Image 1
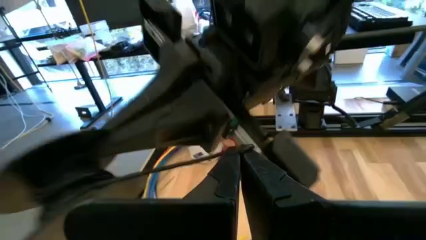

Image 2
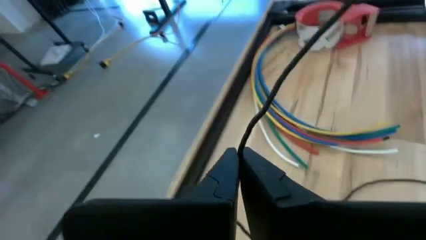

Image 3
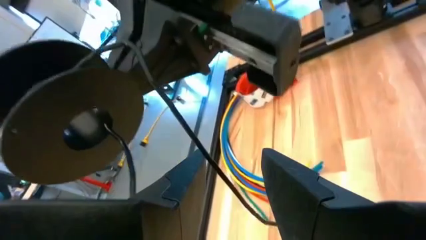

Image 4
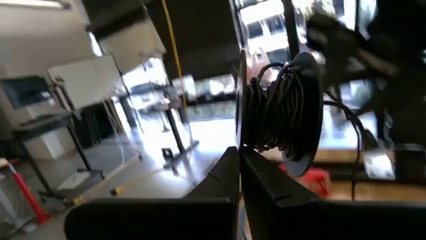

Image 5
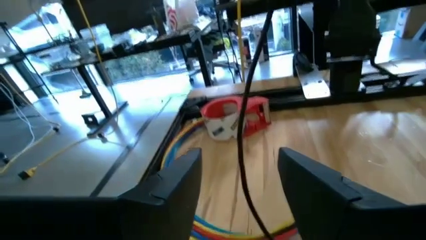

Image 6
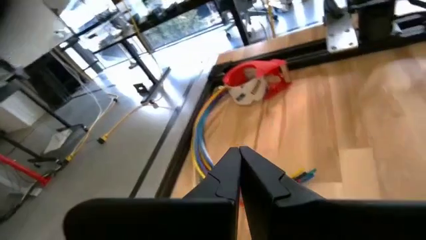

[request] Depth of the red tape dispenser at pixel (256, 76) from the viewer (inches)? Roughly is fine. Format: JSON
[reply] {"answer_in": 17}
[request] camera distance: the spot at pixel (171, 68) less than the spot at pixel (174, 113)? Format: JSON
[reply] {"answer": false}
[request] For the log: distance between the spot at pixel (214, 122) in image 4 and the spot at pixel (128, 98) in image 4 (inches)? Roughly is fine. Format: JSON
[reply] {"answer_in": 72}
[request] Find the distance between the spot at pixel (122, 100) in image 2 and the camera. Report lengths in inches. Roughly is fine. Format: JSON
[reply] {"answer_in": 76}
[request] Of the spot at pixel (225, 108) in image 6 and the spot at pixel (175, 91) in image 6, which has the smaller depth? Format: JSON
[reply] {"answer": "spot at pixel (225, 108) in image 6"}
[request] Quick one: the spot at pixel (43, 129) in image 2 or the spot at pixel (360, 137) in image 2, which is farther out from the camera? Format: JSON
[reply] {"answer": "spot at pixel (43, 129) in image 2"}
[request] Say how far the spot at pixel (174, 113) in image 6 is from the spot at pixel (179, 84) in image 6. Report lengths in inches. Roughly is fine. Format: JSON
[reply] {"answer_in": 24}
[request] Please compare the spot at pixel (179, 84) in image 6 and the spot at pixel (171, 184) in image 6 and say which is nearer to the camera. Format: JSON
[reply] {"answer": "spot at pixel (171, 184) in image 6"}
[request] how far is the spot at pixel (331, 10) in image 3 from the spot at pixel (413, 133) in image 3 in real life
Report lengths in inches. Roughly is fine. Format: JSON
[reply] {"answer_in": 14}
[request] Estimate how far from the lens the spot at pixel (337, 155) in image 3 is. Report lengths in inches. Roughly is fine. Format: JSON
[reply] {"answer_in": 14}
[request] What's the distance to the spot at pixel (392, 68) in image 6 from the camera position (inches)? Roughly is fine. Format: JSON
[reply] {"answer_in": 14}
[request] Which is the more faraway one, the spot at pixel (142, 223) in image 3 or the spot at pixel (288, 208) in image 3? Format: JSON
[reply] {"answer": "spot at pixel (288, 208) in image 3"}
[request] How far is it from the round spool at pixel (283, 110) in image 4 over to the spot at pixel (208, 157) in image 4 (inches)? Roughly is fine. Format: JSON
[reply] {"answer_in": 108}
